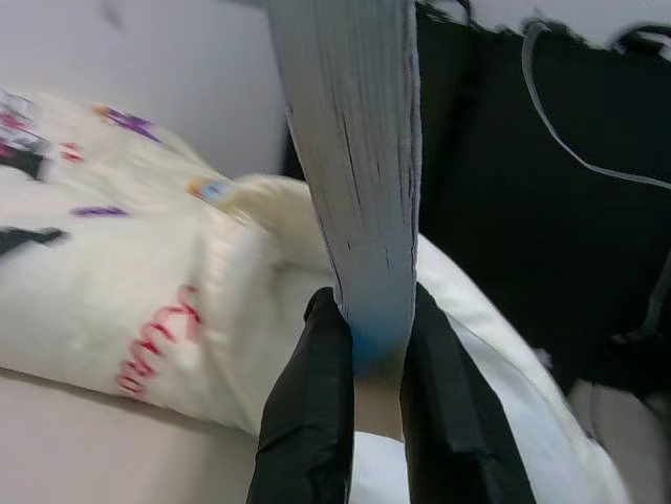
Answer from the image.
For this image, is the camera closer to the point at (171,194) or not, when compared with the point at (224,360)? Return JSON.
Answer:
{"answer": false}
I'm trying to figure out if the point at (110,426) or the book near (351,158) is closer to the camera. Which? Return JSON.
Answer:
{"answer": "book near (351,158)"}
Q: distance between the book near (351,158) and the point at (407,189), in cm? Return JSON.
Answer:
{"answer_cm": 0.9}
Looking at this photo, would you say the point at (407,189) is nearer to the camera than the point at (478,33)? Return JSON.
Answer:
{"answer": true}
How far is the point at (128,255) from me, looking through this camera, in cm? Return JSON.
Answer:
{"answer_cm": 32.7}
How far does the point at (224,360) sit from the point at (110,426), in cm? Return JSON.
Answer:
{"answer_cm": 10.4}
